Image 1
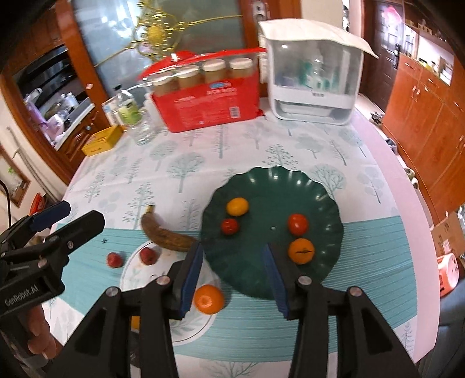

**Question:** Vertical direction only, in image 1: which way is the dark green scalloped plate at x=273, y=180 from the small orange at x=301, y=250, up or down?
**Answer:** Up.

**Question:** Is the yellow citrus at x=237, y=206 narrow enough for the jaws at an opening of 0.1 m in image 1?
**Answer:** Yes.

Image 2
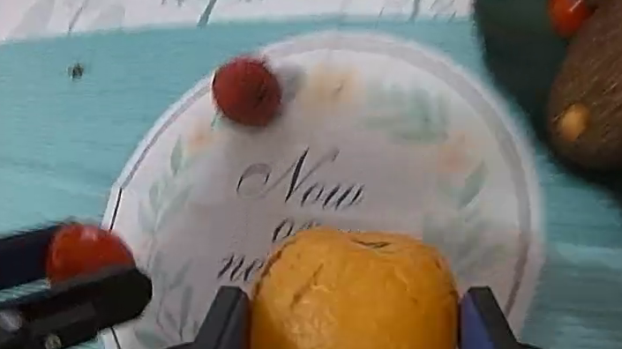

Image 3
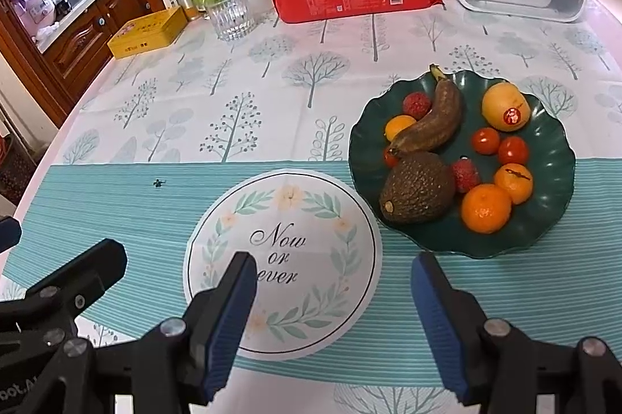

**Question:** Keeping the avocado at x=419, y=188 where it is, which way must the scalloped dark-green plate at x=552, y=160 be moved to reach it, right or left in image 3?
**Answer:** Left.

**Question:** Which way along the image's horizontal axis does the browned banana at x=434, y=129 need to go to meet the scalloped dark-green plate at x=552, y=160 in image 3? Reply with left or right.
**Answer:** Right.

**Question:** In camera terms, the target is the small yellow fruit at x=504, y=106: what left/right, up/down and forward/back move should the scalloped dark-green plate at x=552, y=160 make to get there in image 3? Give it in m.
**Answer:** 0.048 m to the left / 0.057 m up / 0.020 m forward.

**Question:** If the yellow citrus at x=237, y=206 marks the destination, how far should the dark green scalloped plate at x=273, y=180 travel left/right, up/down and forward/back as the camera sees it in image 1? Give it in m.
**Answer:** 0.070 m to the left / 0.047 m down / 0.034 m back.

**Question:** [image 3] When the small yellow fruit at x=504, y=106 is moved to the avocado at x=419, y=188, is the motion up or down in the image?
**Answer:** Down.

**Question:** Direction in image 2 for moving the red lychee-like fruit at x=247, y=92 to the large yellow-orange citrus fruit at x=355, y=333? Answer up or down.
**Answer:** Down.

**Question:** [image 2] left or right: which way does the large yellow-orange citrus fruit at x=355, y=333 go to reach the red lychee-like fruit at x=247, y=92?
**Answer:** Left.

